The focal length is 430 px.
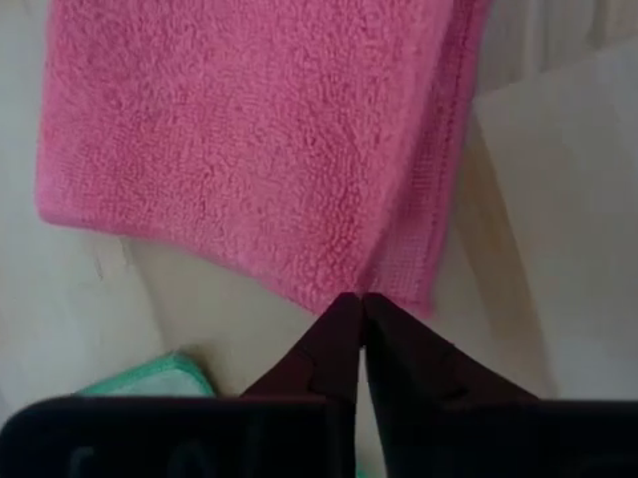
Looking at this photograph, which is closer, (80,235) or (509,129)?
(509,129)

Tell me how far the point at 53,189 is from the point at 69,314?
0.058m

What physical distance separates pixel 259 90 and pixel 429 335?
102 mm

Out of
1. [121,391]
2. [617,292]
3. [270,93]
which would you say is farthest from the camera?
[121,391]

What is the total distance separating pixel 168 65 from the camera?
6.14 inches

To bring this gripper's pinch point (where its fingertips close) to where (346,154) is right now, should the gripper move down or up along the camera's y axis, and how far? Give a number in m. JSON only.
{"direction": "up", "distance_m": 0.046}

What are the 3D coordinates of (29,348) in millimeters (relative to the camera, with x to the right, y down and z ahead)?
(-139, 53, 209)

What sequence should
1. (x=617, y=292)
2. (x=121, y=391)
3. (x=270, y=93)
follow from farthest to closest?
(x=121, y=391) → (x=270, y=93) → (x=617, y=292)

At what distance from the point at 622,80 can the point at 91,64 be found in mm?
176

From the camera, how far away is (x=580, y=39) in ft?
0.371

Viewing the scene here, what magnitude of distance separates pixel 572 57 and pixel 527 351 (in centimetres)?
8.4

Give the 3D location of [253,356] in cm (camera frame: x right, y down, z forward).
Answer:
(-2.5, 4.4, 16.2)

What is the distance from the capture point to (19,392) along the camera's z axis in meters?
0.216

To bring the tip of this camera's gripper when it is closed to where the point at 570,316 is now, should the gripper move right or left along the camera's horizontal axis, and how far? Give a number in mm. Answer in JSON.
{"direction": "right", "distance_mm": 60}

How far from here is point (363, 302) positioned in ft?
0.326

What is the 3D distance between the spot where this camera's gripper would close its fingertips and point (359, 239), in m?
0.031

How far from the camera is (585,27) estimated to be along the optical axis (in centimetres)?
11.2

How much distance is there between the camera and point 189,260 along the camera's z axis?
167 mm

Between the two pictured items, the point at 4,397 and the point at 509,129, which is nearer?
the point at 509,129

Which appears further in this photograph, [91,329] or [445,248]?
[91,329]

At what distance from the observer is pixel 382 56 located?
5.01 inches

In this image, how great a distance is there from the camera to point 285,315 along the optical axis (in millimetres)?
155

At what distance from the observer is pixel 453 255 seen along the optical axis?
13.1 centimetres

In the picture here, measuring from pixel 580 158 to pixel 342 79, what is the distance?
0.072m

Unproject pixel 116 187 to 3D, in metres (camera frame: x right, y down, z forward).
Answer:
(-0.079, -0.020, 0.168)

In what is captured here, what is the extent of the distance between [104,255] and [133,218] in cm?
2.9

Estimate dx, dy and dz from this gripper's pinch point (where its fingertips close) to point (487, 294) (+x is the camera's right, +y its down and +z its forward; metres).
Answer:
(0.038, -0.003, 0.020)
